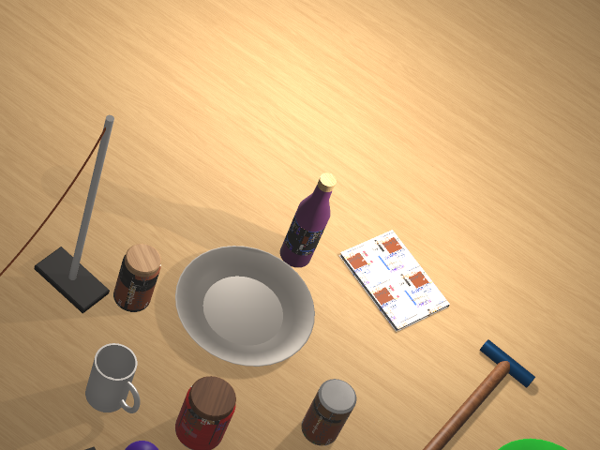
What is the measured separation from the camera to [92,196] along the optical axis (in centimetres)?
240.0

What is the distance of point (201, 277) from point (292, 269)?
17.1 centimetres

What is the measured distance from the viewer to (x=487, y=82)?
3171mm

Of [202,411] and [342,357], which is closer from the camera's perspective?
[202,411]

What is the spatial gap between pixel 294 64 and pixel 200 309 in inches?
26.14

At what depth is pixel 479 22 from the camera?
3.277 metres

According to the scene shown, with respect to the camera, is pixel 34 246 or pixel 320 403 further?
pixel 34 246

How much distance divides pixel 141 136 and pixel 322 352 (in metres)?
0.559

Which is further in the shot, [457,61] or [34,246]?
[457,61]

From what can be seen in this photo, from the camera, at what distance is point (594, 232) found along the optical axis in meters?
2.992

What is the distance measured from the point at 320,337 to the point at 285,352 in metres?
0.088

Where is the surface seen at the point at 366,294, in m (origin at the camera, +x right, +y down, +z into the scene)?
(0.123, 0.130, 2.753)

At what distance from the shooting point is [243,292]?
8.794 feet

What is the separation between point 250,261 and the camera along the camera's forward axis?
8.903 ft

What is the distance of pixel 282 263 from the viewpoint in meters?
2.718

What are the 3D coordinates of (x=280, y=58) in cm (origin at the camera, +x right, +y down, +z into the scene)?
(-4.0, -34.3, 305.6)

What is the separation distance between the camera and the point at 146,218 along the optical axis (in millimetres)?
2728
